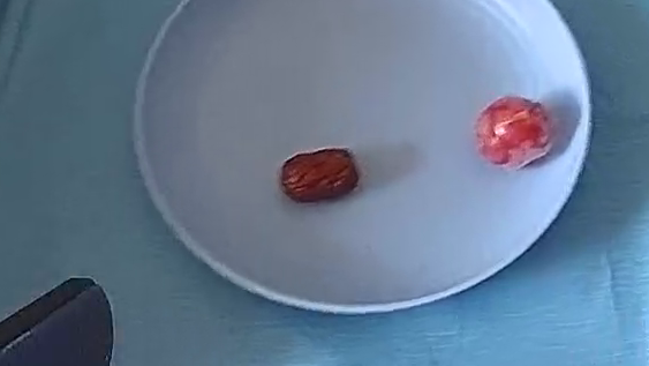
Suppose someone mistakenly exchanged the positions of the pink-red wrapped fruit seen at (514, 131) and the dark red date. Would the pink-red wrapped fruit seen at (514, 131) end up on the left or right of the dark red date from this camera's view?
left

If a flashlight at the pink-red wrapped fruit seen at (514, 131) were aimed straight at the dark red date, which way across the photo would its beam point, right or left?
left

